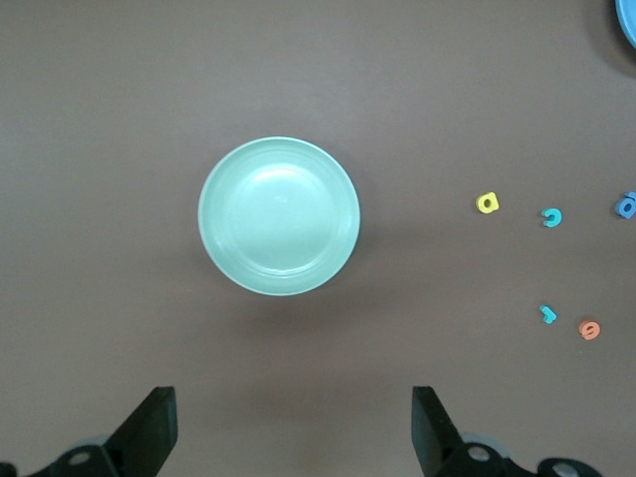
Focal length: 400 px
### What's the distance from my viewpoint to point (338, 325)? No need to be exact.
The depth is 21 in.

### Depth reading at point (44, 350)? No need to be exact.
I'd estimate 21 in.

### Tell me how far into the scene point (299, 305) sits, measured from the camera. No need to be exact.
That's 21 in.

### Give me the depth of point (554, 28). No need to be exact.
I'd estimate 19 in.

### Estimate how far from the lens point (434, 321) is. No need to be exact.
Roughly 22 in from the viewpoint.

